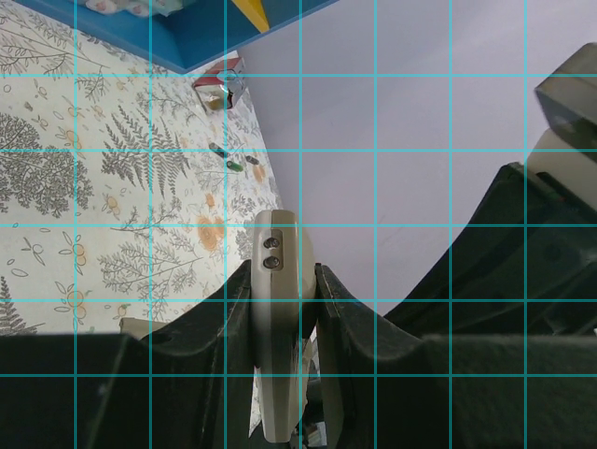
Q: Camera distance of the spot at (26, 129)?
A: approximately 25.4cm
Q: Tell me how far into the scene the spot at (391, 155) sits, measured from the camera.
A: approximately 79.5cm
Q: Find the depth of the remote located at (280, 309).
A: approximately 10.8cm
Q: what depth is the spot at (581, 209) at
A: approximately 15.8cm
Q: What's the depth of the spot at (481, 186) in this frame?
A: approximately 74.6cm
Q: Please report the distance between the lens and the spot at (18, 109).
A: approximately 25.3cm
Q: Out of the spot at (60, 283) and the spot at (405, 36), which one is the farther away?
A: the spot at (405, 36)
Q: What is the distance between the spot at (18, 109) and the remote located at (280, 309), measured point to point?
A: approximately 26.0cm
